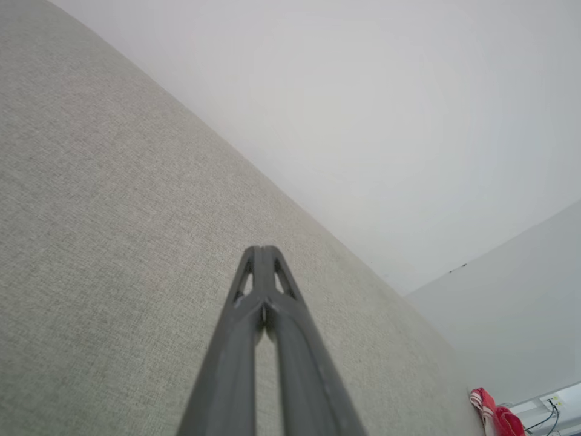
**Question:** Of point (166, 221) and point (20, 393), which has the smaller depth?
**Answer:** Should be point (20, 393).

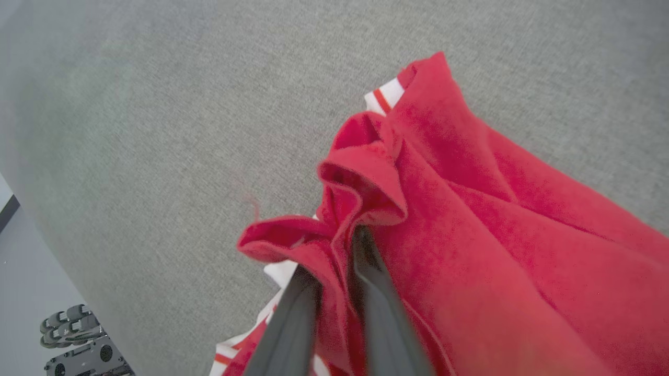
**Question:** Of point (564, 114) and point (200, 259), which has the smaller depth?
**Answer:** Should be point (564, 114).

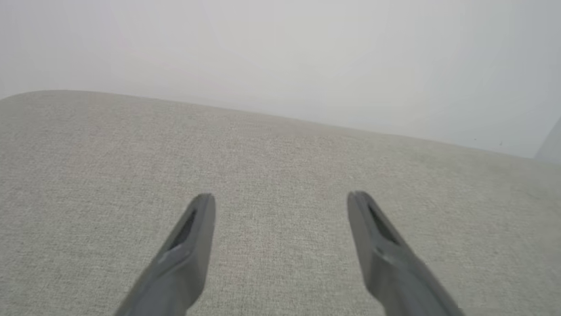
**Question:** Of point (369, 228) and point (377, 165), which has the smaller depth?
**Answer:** Should be point (369, 228).

